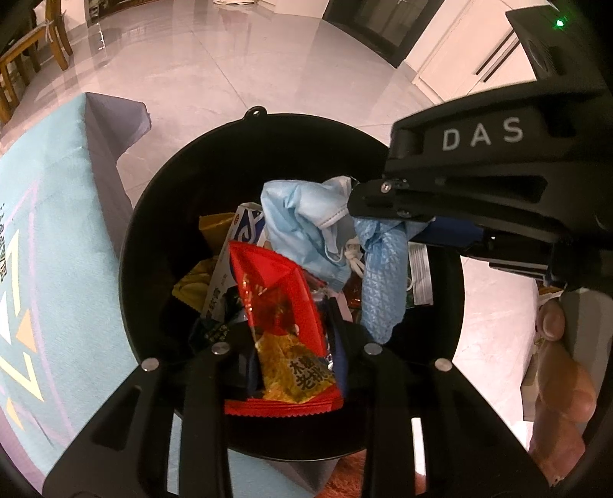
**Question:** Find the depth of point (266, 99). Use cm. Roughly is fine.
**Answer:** 66 cm

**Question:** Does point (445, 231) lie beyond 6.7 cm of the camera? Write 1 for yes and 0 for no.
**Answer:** 1

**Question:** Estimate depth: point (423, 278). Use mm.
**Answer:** 171 mm

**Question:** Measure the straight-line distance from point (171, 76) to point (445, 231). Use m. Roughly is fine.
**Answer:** 0.98 m

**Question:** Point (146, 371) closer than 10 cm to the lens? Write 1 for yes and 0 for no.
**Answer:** 1

